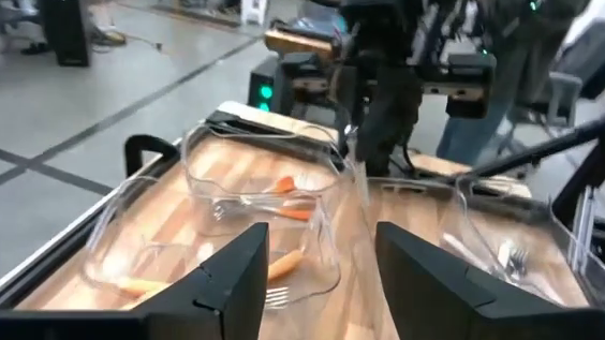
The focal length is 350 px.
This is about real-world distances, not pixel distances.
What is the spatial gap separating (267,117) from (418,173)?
0.37 m

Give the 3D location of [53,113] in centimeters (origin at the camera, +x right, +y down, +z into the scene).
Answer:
(-172.0, -39.2, 233.8)

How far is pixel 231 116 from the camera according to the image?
31.86 inches

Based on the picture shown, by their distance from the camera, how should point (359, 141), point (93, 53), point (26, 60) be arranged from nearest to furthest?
point (359, 141) < point (26, 60) < point (93, 53)

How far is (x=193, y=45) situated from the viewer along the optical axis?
4018 millimetres

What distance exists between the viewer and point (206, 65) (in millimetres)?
3561

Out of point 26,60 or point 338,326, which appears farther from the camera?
point 26,60

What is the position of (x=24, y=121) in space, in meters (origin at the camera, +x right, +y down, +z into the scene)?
(-1.806, -0.314, 2.190)

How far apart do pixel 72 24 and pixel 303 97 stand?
10.980ft

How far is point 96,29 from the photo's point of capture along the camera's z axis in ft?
11.75

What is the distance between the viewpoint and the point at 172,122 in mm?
2503

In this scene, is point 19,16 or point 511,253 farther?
point 19,16

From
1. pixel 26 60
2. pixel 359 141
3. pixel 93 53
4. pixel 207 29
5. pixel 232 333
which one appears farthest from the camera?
pixel 207 29

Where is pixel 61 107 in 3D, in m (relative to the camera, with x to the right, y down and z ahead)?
(-1.711, -0.442, 2.412)

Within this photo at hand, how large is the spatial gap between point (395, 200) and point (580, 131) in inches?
12.76

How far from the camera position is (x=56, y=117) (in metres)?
2.29

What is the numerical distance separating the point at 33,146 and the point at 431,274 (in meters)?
2.52

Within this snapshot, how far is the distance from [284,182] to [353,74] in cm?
37.0

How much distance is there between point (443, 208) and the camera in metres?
0.67

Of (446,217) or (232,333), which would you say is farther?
(446,217)

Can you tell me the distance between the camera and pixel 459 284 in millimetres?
66

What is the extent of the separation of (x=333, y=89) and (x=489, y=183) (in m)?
0.56

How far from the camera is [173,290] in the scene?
63mm
